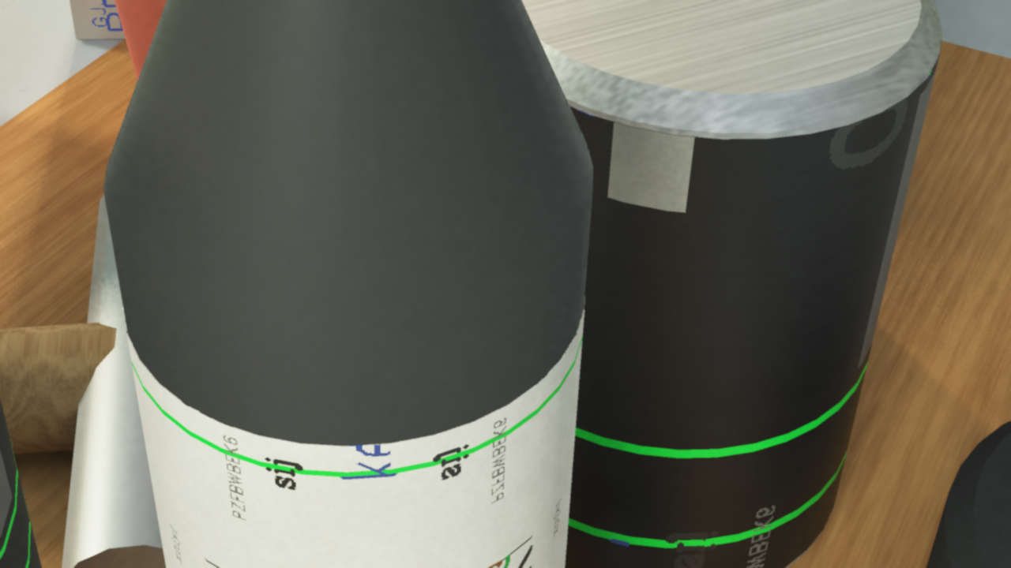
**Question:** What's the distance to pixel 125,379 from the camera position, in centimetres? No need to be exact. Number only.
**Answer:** 29

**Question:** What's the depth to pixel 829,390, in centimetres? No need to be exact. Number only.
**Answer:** 26

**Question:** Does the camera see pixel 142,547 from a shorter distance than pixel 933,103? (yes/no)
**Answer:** yes

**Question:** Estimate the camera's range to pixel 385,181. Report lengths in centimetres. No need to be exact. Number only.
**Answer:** 16

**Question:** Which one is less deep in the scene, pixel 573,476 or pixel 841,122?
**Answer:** pixel 841,122

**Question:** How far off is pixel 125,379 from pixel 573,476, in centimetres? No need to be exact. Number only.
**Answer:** 9

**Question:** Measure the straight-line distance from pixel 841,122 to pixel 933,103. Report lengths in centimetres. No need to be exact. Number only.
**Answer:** 21

